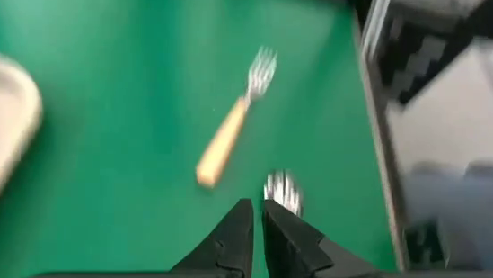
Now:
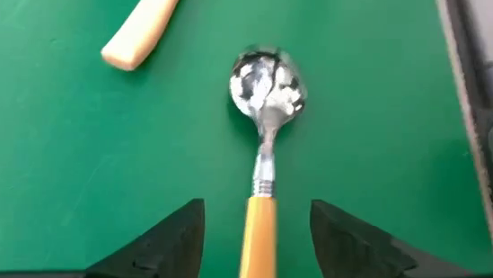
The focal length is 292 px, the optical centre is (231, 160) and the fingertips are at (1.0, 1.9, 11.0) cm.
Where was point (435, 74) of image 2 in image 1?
[373, 189]
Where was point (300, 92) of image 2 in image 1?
[299, 194]
